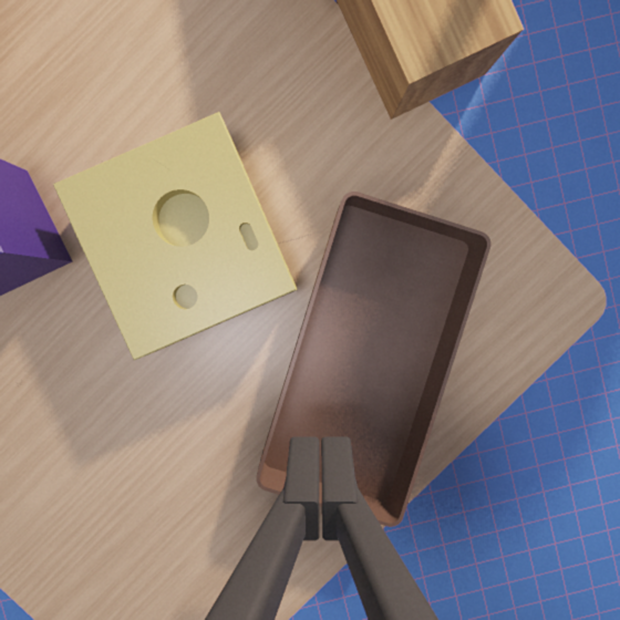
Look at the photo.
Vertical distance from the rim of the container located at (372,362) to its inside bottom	1.9 centimeters
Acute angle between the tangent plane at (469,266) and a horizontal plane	90°
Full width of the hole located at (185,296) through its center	1.0 centimeters
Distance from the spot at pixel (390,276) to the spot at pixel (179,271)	9.1 centimeters
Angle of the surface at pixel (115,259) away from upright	90°
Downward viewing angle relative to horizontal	87°
